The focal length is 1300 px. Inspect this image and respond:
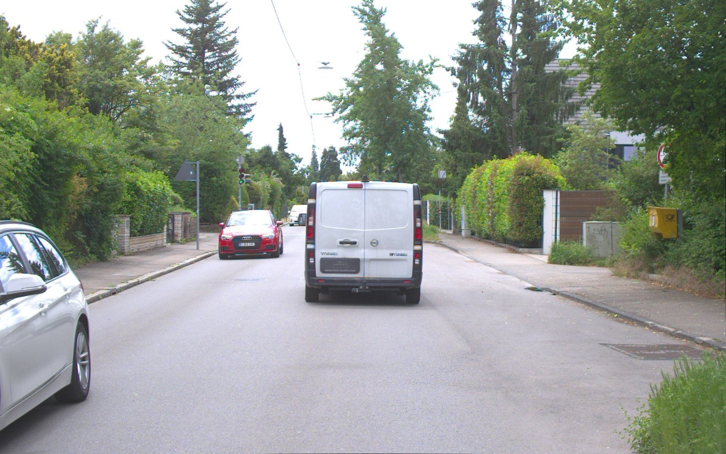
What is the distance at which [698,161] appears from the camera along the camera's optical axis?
76.4 ft

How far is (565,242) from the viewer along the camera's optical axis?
41.9m

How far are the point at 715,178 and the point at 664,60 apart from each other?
107 inches

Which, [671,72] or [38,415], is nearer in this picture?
[38,415]

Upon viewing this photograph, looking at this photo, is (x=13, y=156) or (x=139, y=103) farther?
(x=139, y=103)

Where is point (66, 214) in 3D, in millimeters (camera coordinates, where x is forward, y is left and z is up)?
(26582, 6038, 162)

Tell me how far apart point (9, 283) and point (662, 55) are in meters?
15.3

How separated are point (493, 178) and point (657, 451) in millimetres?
45550

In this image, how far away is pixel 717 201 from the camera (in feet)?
81.0

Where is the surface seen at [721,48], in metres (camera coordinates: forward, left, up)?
(20.14, -5.61, 2.68)

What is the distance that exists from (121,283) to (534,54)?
132 ft

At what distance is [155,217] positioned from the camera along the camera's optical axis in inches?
1525

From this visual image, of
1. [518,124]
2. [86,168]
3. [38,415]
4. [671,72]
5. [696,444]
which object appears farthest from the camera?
[518,124]

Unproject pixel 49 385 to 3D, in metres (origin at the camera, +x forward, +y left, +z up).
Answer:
(8.71, 2.09, -1.09)

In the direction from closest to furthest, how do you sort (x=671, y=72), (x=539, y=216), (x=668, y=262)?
1. (x=671, y=72)
2. (x=668, y=262)
3. (x=539, y=216)

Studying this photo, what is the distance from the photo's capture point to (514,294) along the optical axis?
25094 mm

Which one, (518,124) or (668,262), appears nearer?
(668,262)

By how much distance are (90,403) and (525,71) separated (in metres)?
55.9

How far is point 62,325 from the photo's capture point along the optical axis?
9.16 meters

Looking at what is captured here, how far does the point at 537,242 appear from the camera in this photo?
42.0 m

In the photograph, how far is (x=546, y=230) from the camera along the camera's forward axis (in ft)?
138

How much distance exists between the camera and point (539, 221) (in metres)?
41.9

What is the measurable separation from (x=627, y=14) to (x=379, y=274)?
6.80 m
